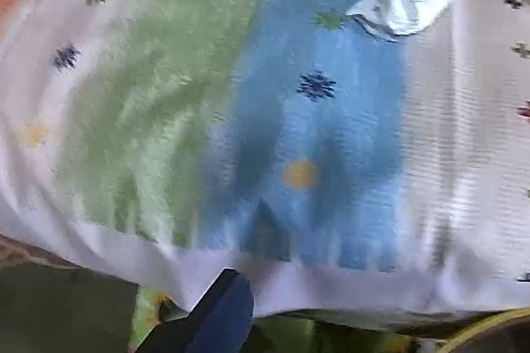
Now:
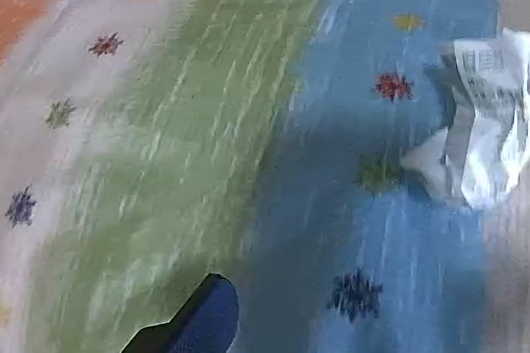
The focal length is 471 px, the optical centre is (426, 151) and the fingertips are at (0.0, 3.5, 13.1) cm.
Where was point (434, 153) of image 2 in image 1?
[370, 4]
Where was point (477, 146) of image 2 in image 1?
out of view
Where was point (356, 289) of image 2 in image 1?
[317, 82]
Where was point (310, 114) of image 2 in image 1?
out of view
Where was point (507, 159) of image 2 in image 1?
[418, 1]
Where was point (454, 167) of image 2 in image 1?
[383, 9]
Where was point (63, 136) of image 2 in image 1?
[101, 9]
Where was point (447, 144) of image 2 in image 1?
out of view
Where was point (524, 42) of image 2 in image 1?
out of view
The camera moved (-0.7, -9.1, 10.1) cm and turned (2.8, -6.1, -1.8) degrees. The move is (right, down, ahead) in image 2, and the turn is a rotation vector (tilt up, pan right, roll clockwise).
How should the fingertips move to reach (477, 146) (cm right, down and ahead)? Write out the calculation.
In image 1: out of view, so can't triangulate
Depth by eye ≈ 21.9 cm
Right of the camera = (x - centre x) * depth / focal length = (477 - 426) * 21.9 / 471 = 2.4 cm
Down from the camera = (y - centre y) * depth / focal length = (146 - 151) * 21.9 / 471 = -0.2 cm
Offset = (right, down, depth) - fingertips = (2.4, -0.2, 21.9) - (0.0, 3.5, 13.1) = (2.4, -3.7, 8.8) cm
Between the fingers? no
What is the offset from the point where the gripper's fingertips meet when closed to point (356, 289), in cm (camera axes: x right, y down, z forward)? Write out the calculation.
In image 1: (317, 82)
Lens distortion: small
Without the rotation = (317, 82) rotated by (-2.8, 6.1, 1.8) degrees = (371, 104)
Disparity in y = 104 - 289 = -185 px
Pixels from centre = 104 - 151 = -47 px
Depth = (focal length * move down - pixels from centre * move ahead) / disparity = (471 * (-9.1) - (-47) * 10.1) / (-185) = (-4286.1 - (-474.7)) / (-185) = -3811.4 / (-185) = 20.6 cm
Right of the camera ≈ -3.2 cm
Down from the camera ≈ 6.3 cm
Offset = (right, down, depth) - fingertips = (-3.2, 6.3, 20.6) - (0.0, 3.5, 13.1) = (-3.2, 2.8, 7.5) cm
Between the fingers? no
